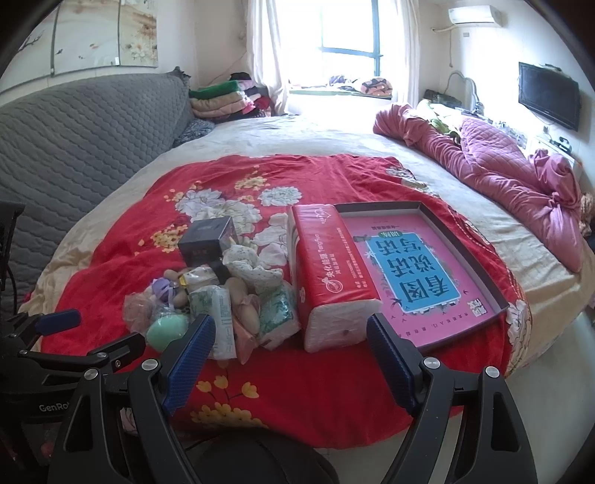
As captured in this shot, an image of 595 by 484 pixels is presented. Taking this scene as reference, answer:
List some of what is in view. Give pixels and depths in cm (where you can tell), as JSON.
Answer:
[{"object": "shallow pink-lined tray", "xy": [494, 294]}, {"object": "large red tissue pack", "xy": [327, 275], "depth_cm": 22.6}]

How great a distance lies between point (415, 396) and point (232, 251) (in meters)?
0.26

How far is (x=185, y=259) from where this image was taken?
34.2 centimetres

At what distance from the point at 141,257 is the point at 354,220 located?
0.42 metres

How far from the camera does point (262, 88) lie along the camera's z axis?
7.081 ft

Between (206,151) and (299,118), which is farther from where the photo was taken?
(299,118)

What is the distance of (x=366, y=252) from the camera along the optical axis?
0.37 metres

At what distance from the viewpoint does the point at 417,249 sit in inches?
14.68

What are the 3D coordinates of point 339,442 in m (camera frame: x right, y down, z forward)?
(0.055, 0.220, 0.199)

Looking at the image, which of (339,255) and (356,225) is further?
(356,225)

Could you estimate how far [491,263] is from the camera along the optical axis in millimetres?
319

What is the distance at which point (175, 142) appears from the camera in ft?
4.07

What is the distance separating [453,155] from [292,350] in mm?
939

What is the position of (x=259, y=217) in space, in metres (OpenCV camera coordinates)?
(-0.070, -0.076, 0.465)

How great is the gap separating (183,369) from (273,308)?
174 millimetres

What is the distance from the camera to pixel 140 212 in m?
0.52

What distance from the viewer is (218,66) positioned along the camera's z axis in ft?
6.57
